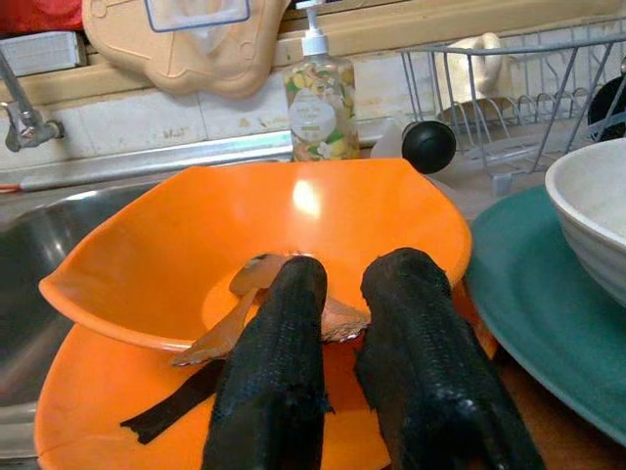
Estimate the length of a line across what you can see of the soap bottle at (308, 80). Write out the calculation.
Physical size ~ 7.9 cm
Edge pixels: (284, 82), (353, 77)
Size in pixels = sqrt((353 - 284)**2 + (82 - 77)**2) = 69 px
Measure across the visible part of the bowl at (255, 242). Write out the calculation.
Physical size ~ 18.7 cm
Edge pixels: (41, 291), (448, 200)
Size in pixels = sqrt((448 - 41)**2 + (291 - 200)**2) = 417 px
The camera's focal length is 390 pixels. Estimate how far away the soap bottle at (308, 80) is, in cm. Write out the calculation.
Depth = focal length * physical size / size in pixels = 390 * 7.9 / 69 = 44.7 cm
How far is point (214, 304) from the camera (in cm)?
23.5
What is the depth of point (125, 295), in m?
0.190
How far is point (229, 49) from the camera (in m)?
0.533
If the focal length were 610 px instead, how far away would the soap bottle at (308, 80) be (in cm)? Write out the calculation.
Depth = focal length * physical size / size in pixels = 610 * 7.9 / 69 = 69.8 cm
